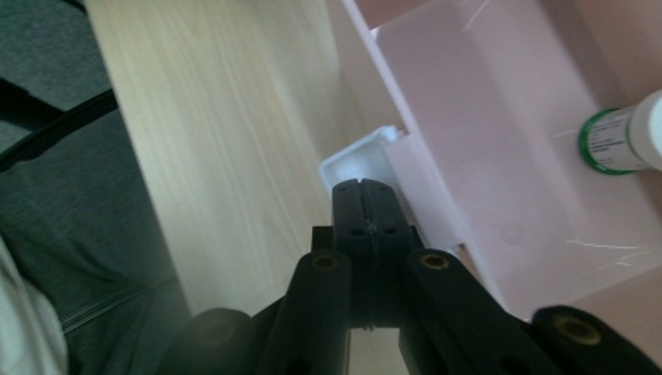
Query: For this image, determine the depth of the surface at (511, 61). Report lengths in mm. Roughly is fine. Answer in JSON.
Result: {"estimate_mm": 209}
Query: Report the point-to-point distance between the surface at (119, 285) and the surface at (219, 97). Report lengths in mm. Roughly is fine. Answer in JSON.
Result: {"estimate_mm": 226}
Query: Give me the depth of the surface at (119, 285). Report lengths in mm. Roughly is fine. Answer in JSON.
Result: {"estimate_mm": 330}
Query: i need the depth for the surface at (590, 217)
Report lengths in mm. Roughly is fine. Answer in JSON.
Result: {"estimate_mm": 203}
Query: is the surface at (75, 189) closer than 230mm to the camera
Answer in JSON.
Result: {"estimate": false}
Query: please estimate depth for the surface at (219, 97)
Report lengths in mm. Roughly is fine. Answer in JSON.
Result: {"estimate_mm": 232}
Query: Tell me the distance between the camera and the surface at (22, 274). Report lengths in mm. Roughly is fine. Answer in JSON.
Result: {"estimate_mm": 303}
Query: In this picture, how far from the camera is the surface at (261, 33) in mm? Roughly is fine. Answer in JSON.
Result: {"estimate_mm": 231}
